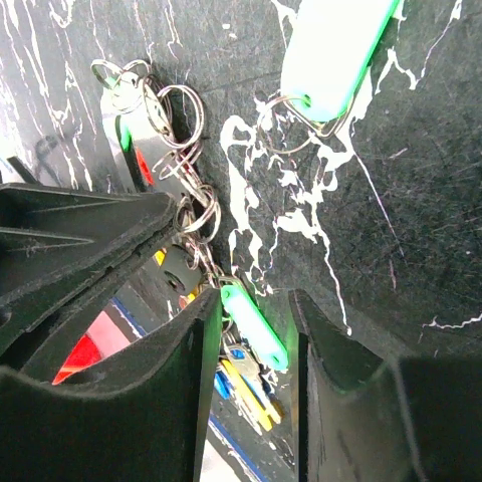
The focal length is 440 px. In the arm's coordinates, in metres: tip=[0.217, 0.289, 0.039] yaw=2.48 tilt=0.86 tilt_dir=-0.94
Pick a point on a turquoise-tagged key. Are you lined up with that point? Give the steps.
Turquoise-tagged key: pixel (339, 27)
Spot straight below the gripper: (301, 265)
Gap right in the image ≈ 0.014 m
Gap up in the image ≈ 0.084 m
Image right, in the arm's axes = (cos(yaw), sin(yaw)) = (cos(2.48), sin(2.48)) = (-0.789, 0.614)
Image up, in the arm's axes = (-sin(yaw), cos(yaw)) = (-0.614, -0.789)
Move = gap right × image right + gap up × image up = 0.014 × (-0.789, 0.614) + 0.084 × (-0.614, -0.789) = (-0.063, -0.058) m
New position = tip + move = (0.217, 0.289) + (-0.063, -0.058) = (0.154, 0.231) m
Length of the move = √((-0.063)² + (-0.058)²) = 0.086 m
Lined up (within 0.02 m)? 0.086 ≥ 0.02, so no
